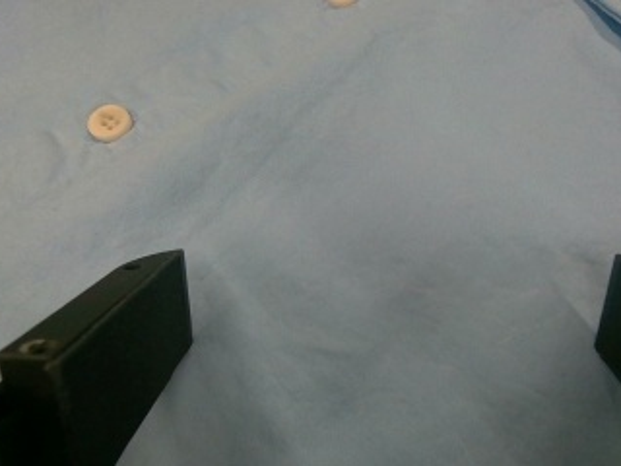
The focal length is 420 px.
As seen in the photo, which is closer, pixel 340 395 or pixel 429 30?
pixel 340 395

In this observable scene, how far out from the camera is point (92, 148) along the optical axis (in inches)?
4.82

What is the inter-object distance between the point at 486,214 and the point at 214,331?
2.79 inches

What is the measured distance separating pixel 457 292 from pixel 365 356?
2.6cm

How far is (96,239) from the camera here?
109 mm

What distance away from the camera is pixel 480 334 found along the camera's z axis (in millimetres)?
90

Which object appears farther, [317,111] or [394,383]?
[317,111]

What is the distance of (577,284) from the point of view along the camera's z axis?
9.3 centimetres

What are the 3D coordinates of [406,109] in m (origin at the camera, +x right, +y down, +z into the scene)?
(0.028, -0.036, 0.121)

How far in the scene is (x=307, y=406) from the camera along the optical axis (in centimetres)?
8.7

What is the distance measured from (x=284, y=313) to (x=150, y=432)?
0.115 ft

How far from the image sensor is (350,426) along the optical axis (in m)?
0.084

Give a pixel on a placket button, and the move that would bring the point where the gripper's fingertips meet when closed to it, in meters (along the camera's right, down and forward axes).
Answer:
[109, 121], offset (-0.077, -0.038, 0.015)

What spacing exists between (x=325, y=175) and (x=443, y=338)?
5.1 centimetres

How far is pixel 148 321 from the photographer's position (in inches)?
2.82

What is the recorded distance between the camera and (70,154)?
12.2 cm

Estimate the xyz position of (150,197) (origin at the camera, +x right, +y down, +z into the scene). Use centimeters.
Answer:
(-4.1, -0.9, 11.3)

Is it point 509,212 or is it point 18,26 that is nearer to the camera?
point 509,212
